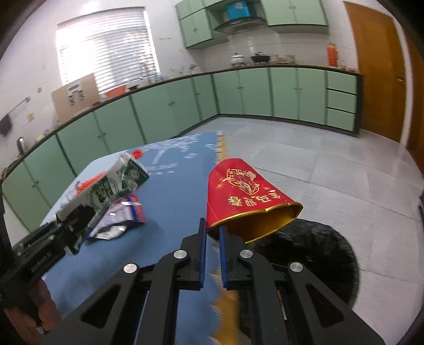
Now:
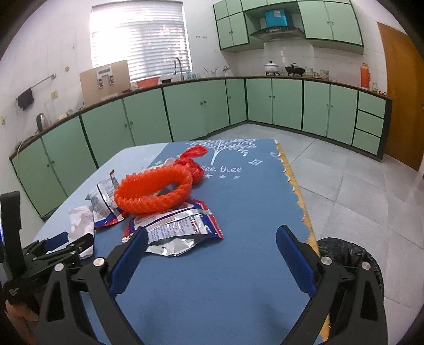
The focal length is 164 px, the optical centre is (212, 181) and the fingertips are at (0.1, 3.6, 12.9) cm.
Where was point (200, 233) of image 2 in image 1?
[128, 220]
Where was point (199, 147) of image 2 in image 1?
[137, 152]
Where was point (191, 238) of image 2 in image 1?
[123, 224]
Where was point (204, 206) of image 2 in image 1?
[135, 199]
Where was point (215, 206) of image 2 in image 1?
[147, 199]
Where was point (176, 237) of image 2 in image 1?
[113, 225]
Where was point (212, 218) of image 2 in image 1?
[140, 208]
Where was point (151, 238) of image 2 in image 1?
[98, 227]
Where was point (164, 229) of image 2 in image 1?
[106, 220]
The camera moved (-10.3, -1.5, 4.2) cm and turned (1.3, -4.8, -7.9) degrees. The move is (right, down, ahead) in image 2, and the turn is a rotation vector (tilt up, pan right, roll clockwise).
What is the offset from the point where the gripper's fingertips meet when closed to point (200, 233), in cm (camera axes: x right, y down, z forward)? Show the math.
Match in image 1: (128, 220)
Lens distortion: too large to triangulate
Depth by eye ≈ 18.8 cm
Right of the camera ≈ -1.4 cm
Down from the camera ≈ 6.3 cm
From the fingertips = (right, down, depth) - fingertips = (-1.4, 6.3, 18.8) - (0.1, 3.6, 12.9) = (-1.5, 2.7, 5.9) cm
Between the fingers? no
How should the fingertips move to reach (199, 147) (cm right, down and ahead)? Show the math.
Match in image 1: (137, 152)
Lens distortion: too large to triangulate
Depth by eye ≈ 30.3 cm
Right of the camera = (x - centre x) * depth / focal length = (199 - 212) * 30.3 / 164 = -2.4 cm
Down from the camera = (y - centre y) * depth / focal length = (147 - 181) * 30.3 / 164 = -6.3 cm
From the fingertips = (right, down, depth) - fingertips = (-2.4, -6.3, 30.3) - (0.1, 3.6, 12.9) = (-2.5, -9.9, 17.4) cm
Between the fingers? no
